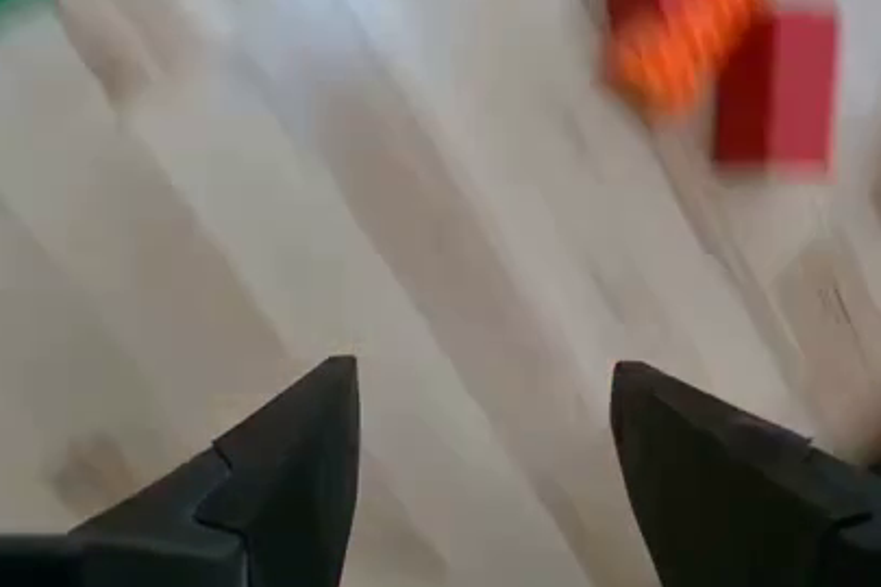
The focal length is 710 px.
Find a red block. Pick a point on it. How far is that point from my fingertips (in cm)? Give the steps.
Where the fingertips would meet: pixel (500, 387), depth ≈ 10.9 cm
Red block: pixel (775, 111), depth ≈ 25.3 cm
Forward = object depth − fingertip depth = 25.3 − 10.9 = 14.4 cm
Right of the fingertips ≈ 11.3 cm
Down from the fingertips ≈ -7.4 cm
Straight-line distance = √(forward² + right² + down²) = √(14.4² + 11.3² + (-7.4)²) = 19.7 cm
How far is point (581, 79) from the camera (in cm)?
26.1
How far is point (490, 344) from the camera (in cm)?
26.5
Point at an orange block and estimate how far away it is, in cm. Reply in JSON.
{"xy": [668, 53], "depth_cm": 24.5}
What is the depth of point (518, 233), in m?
0.262
